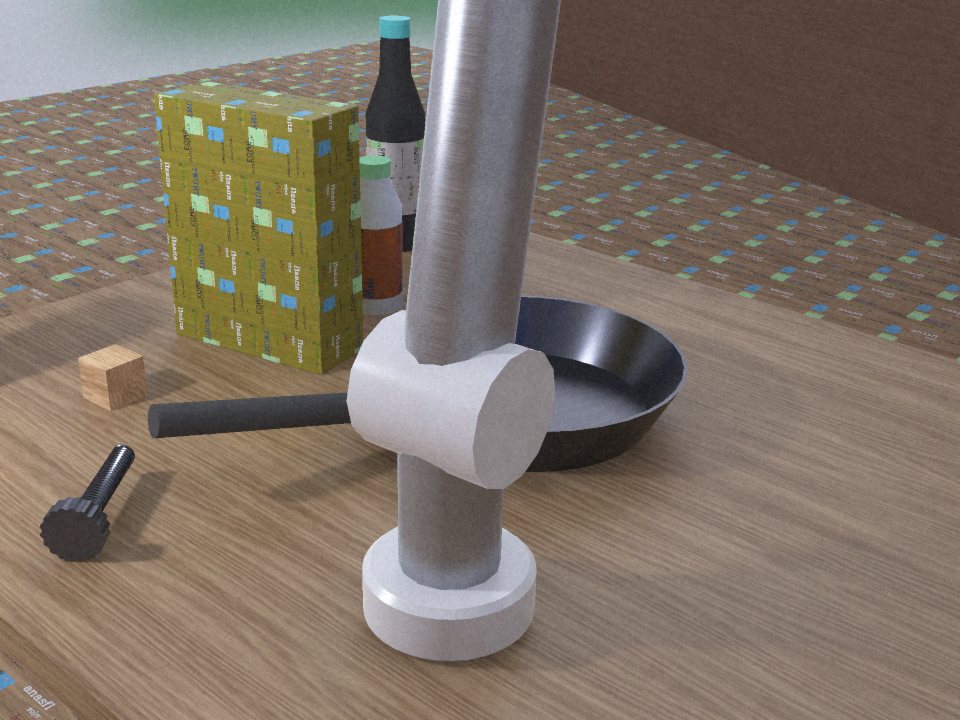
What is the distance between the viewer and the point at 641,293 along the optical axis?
1120 mm

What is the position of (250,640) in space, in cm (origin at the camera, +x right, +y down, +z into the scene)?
(-12.6, 15.4, 64.1)

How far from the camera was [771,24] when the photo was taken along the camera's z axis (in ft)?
15.004

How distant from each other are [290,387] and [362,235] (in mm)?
175

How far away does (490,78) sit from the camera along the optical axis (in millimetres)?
535

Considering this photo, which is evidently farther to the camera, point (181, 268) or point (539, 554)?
point (181, 268)

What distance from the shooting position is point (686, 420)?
0.887 meters

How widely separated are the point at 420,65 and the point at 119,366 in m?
5.799

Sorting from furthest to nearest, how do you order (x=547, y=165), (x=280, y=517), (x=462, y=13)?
(x=547, y=165) > (x=280, y=517) > (x=462, y=13)

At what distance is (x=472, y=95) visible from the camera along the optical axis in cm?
53.7

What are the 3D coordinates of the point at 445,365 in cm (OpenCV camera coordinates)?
(-1.7, 0.3, 57.6)

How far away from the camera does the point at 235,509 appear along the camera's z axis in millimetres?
760

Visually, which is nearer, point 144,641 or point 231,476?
point 144,641

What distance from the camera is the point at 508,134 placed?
0.545 metres

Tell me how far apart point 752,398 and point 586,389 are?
132 mm

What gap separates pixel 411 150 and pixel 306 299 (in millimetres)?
304

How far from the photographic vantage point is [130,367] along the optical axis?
0.882 meters
